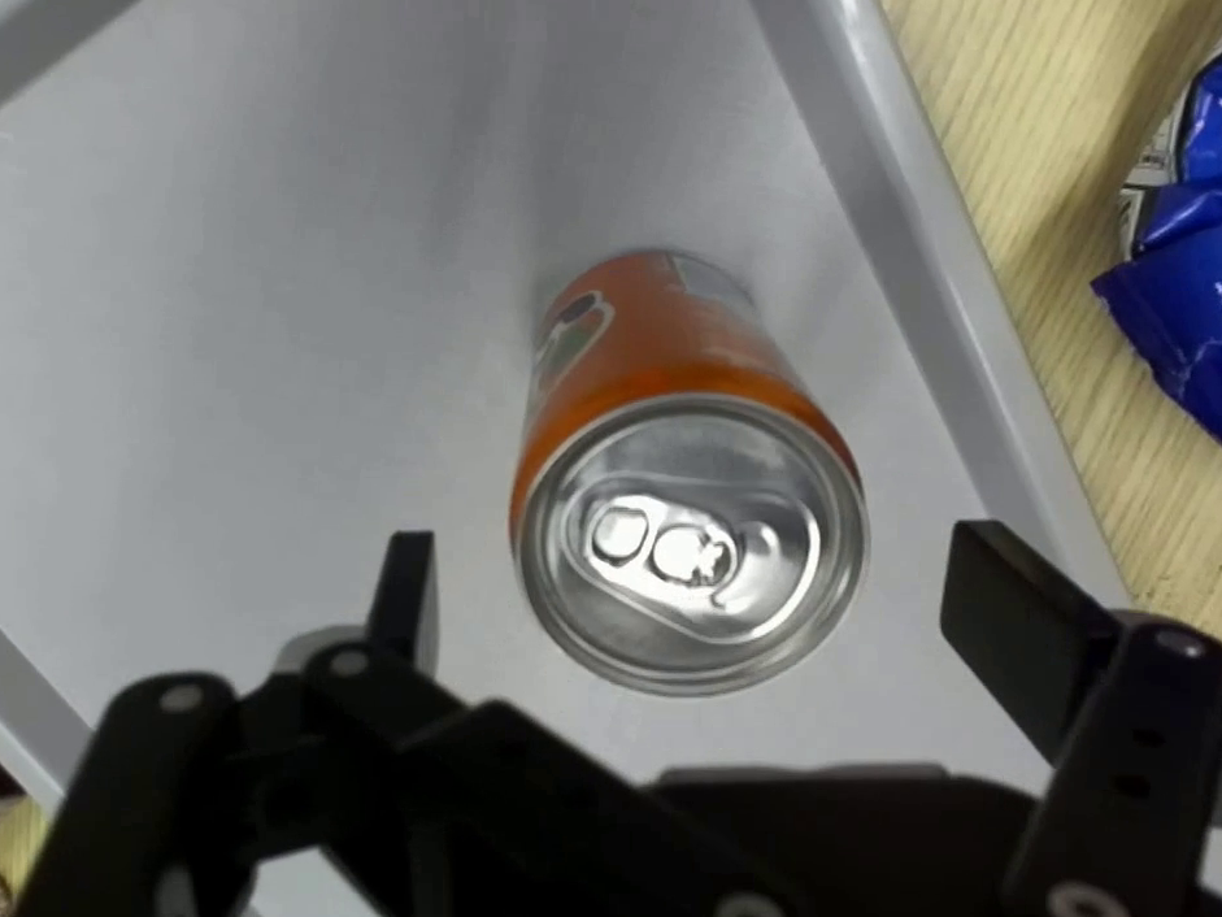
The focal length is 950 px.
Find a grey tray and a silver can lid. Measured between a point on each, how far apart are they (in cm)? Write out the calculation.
Grey tray: pixel (116, 281), depth ≈ 24.2 cm
Silver can lid: pixel (692, 540), depth ≈ 14.6 cm
Gap across the image ≈ 14.2 cm
Depth gap = 24.2 - 14.6 = 9.6 cm
Straight-line distance = √(gap across the image² + depth gap²) = √(14.2² + 9.6²) = 17.1 cm
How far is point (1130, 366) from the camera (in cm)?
23.7
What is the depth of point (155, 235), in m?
0.237
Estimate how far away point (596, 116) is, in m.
0.220
